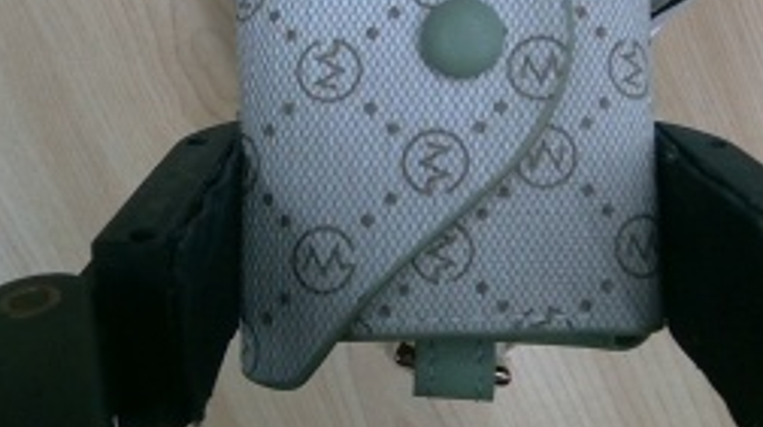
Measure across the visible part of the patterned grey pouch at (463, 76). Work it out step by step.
Physical size: about 5.4 cm
Edge pixels: (244, 80), (650, 73)
Size in pixels = sqrt((650 - 244)^2 + (80 - 73)^2) = 406 px
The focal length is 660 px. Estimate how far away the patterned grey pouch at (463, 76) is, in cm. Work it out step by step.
Distance = focal length * physical size / size in pixels = 660 * 5.4 / 406 = 8.8 cm
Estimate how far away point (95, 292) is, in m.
0.067
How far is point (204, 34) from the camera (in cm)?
20.7
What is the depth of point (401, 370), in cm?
22.1
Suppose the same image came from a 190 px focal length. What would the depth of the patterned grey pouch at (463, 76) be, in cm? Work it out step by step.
Distance = focal length * physical size / size in pixels = 190 * 5.4 / 406 = 2.5 cm
